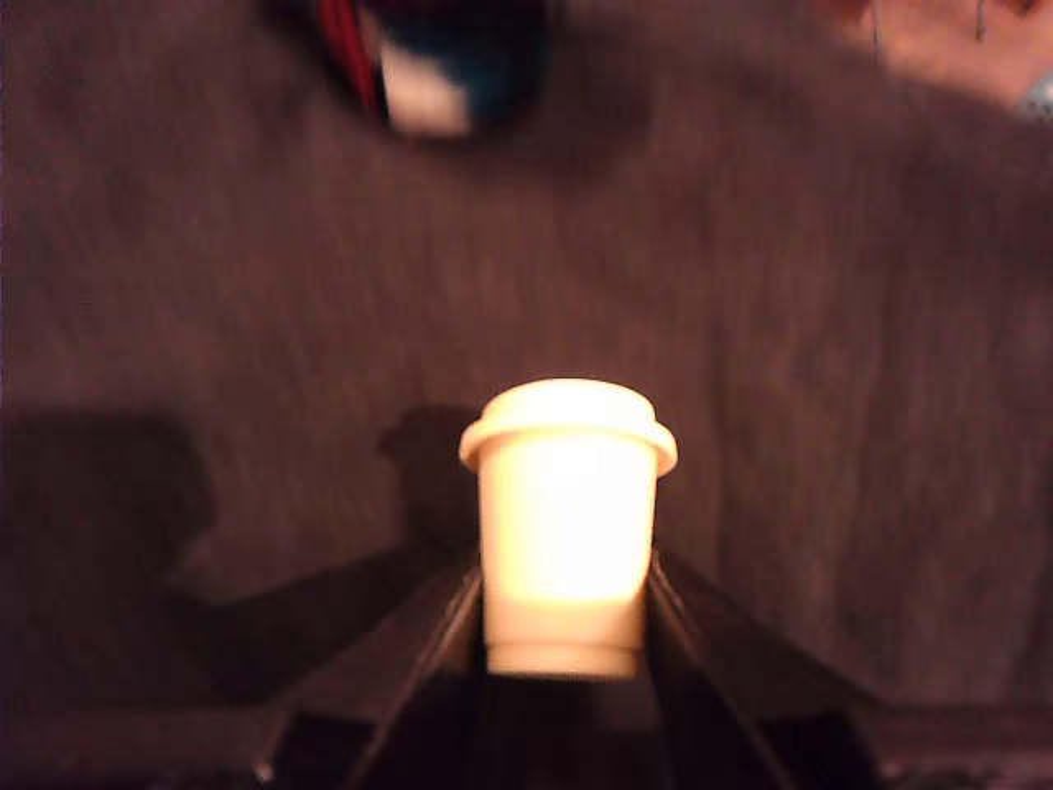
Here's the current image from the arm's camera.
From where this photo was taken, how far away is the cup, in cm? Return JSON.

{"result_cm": 11.5}

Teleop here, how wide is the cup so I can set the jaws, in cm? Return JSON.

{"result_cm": 2.7}

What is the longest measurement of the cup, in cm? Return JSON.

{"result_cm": 4.5}

